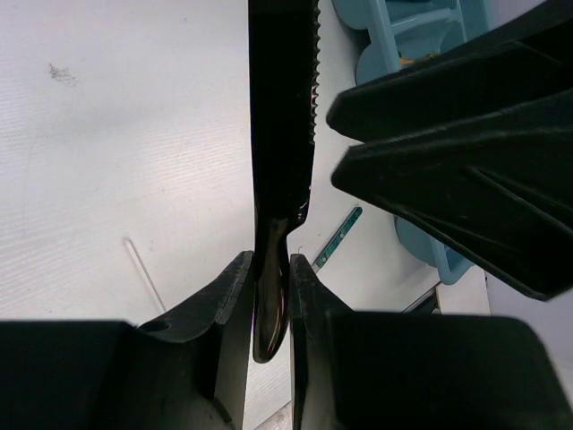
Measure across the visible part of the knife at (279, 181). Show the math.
Actual span ≈ 1.8 cm
Endpoints: (253, 181), (310, 181)
Apparent span = 310 − 253 = 57 px
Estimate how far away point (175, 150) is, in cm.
36.6
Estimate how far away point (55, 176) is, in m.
0.30
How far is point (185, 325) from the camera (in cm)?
7.2
